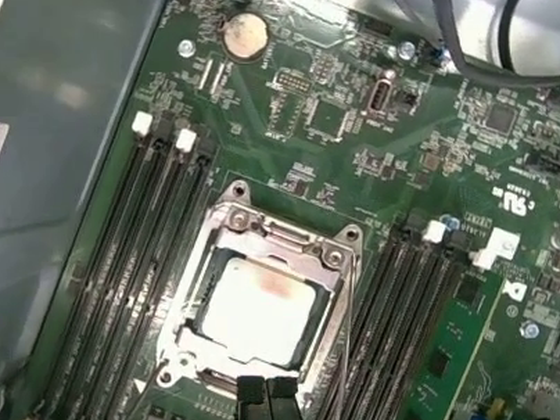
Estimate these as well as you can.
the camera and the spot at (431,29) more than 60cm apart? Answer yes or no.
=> no
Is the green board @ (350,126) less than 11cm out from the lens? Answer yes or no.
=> no
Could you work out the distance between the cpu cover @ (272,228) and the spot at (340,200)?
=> I'd say 3.4cm.
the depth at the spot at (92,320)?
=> It's about 24.9cm away.
